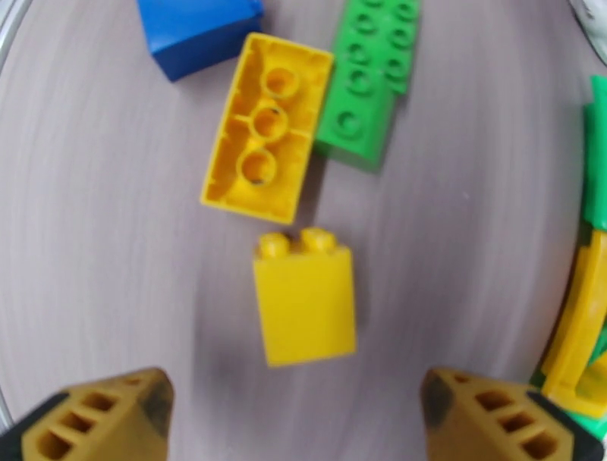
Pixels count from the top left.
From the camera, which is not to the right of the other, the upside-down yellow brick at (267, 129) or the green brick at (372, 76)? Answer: The upside-down yellow brick
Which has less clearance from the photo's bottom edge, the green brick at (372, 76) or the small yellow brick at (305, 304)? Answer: The small yellow brick
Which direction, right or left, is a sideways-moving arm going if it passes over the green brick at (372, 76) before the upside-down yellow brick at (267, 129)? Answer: Left
